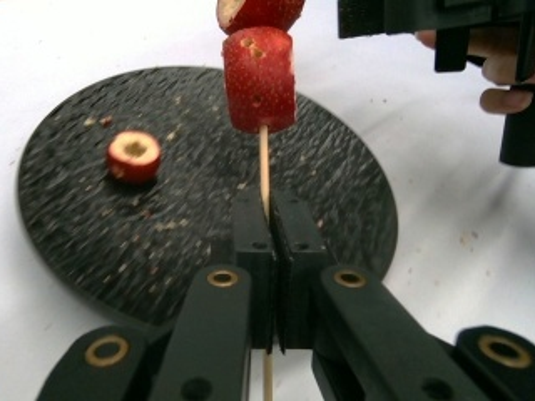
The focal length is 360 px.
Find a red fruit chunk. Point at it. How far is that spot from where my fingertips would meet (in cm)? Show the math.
Where the fingertips would meet: pixel (258, 224), depth: about 11.4 cm
Red fruit chunk: pixel (258, 59), depth: about 9.5 cm
Ahead = object depth - fingertip depth = 9.5 - 11.4 = -1.9 cm
Right of the fingertips: about -0.2 cm
Down from the fingertips: about -4.5 cm
Distance = sqrt(ahead^2 + right^2 + down^2) = sqrt((-1.9)^2 + (-0.2)^2 + (-4.5)^2) = 4.9 cm
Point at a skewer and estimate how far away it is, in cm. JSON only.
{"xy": [264, 201], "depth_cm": 10.5}
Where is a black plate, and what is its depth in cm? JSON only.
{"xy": [124, 239], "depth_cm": 17.5}
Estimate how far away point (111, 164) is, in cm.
19.3
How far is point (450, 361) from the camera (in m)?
0.05
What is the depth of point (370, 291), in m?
0.07
